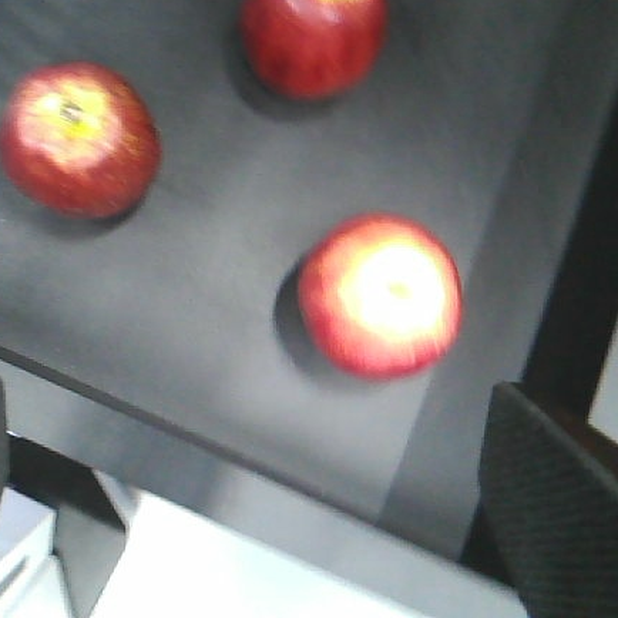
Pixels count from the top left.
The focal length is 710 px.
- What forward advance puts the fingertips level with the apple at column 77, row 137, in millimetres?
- 200 millimetres
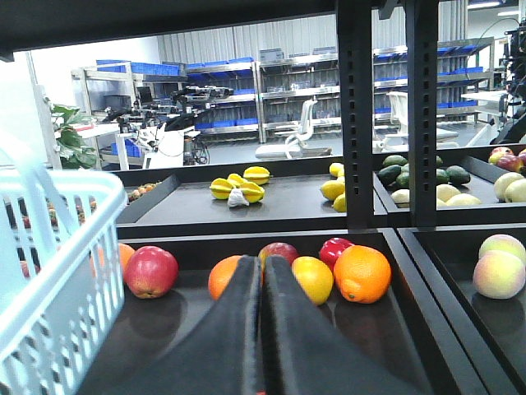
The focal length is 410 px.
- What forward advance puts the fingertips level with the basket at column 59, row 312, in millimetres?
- 149 millimetres
